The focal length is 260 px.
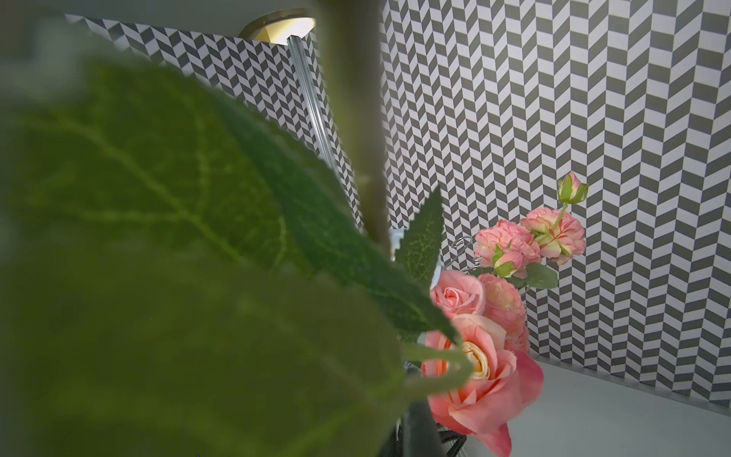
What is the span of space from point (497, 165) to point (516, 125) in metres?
0.083

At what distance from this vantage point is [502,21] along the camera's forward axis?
0.478 metres

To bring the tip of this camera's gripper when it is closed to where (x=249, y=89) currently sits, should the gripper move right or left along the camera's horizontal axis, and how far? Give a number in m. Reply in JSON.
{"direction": "left", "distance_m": 0.354}

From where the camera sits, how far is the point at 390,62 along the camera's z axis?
653 mm

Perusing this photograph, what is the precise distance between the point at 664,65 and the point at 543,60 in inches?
6.28

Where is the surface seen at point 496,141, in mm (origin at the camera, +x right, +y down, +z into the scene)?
(278, -187, 565)

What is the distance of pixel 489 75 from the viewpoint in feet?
1.736

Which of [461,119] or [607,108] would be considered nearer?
[607,108]

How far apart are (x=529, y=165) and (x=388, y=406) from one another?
60.7 cm

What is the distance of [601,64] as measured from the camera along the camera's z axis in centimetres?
41.5

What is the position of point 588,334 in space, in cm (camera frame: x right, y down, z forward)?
(48.7, 21.3, 57.1)

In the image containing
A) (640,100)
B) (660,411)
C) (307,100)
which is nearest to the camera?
(640,100)

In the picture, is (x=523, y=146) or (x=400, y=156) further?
(x=400, y=156)

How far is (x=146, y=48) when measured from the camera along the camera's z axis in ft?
1.898

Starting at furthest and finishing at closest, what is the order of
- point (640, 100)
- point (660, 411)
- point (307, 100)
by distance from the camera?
point (307, 100), point (660, 411), point (640, 100)

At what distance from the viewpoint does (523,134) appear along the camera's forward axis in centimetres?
52.7

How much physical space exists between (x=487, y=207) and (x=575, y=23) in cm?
33.9

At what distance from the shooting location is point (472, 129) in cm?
58.8

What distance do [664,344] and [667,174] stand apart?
31.5cm

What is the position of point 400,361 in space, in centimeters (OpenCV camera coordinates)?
(0.8, 3.2, 6.8)

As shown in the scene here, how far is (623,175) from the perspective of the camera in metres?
0.449

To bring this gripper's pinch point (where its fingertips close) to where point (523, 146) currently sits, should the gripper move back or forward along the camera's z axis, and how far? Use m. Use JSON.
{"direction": "forward", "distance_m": 0.440}

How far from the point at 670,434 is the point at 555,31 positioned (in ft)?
2.272

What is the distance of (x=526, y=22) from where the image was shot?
0.457 meters

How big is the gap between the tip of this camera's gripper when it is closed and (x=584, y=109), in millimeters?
573

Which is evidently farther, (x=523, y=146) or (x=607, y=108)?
(x=523, y=146)

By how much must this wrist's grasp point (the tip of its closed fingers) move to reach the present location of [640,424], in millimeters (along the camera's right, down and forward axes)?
(499, 284, 382)
